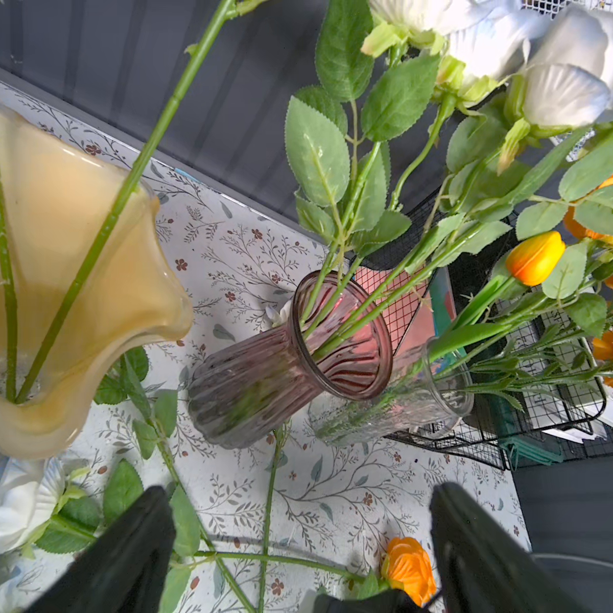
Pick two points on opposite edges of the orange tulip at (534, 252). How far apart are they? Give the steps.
Physical span ≈ 3.2 cm
Edges: (523, 241), (551, 270)
Span in the image = sqrt((551 - 523)^2 + (270 - 241)^2) = 40 px
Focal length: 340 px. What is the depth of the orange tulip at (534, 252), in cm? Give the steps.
Depth = focal length * physical span / span in the image = 340 * 3.2 / 40 = 27.2 cm
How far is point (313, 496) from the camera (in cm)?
42.1
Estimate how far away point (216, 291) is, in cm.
46.0
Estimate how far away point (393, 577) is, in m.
0.399
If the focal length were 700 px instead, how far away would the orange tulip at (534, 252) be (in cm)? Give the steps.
Depth = focal length * physical span / span in the image = 700 * 3.2 / 40 = 56.0 cm
